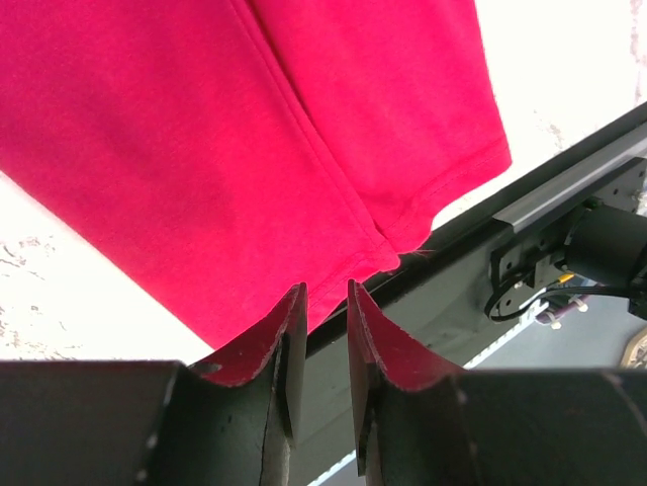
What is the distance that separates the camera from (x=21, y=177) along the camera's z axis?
0.139 meters

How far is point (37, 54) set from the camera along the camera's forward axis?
12.8cm

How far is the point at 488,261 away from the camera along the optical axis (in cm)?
30.8

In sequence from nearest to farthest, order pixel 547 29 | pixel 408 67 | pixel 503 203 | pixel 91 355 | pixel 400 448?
pixel 400 448
pixel 91 355
pixel 408 67
pixel 547 29
pixel 503 203

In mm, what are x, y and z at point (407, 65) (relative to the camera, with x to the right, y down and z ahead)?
(40, -91, 201)

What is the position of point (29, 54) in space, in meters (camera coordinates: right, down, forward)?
(-0.097, -0.062, 0.127)

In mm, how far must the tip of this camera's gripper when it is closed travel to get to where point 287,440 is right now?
54

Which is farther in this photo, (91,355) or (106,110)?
(91,355)

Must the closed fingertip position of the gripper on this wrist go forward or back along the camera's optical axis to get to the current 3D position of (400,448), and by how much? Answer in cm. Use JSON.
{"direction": "back", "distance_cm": 9.0}

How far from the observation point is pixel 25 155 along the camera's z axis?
0.449ft

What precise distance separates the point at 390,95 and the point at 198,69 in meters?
0.096

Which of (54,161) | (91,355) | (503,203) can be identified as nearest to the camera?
(54,161)

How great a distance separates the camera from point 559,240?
13.03 inches

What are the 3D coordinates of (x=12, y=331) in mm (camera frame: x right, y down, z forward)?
(-128, 35, 158)

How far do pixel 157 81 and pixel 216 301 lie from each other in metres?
0.100

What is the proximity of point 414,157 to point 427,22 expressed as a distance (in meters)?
0.067

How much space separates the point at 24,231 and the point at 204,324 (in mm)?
85

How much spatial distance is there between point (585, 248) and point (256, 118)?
0.936 ft

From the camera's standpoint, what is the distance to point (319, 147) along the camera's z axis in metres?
0.190

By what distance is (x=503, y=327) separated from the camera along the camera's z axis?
356mm

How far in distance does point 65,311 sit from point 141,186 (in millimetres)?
63

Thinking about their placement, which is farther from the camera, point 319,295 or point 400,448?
point 319,295

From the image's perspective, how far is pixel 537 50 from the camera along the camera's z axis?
249 mm

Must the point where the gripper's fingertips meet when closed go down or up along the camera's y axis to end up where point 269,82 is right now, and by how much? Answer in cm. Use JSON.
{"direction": "up", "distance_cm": 8.7}

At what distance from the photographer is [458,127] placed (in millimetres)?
231

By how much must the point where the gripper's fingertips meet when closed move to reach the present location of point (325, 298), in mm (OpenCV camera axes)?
(-1, 11, 75)

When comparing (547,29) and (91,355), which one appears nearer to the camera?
(91,355)
